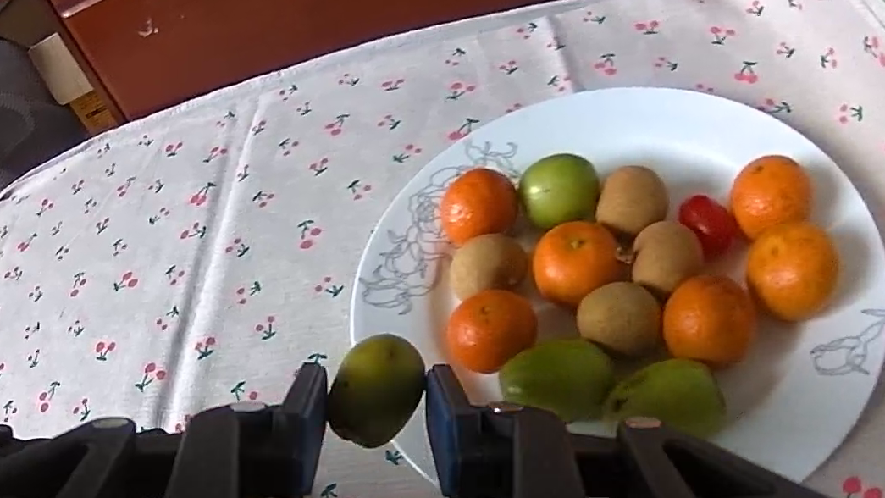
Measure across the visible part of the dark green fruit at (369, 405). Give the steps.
True span ~ 2.5 cm
Opposite edges: (354, 442), (399, 337)
Span in the image = sqrt((399 - 354)**2 + (442 - 337)**2) = 114 px
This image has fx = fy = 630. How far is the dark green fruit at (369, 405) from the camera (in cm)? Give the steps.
Distance = focal length * true span / span in the image = 630 * 2.5 / 114 = 13.8 cm
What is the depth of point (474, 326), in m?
0.20
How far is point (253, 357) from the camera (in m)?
0.26
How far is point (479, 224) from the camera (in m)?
0.23
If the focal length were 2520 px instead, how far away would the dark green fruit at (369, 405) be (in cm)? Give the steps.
Distance = focal length * true span / span in the image = 2520 * 2.5 / 114 = 55.3 cm
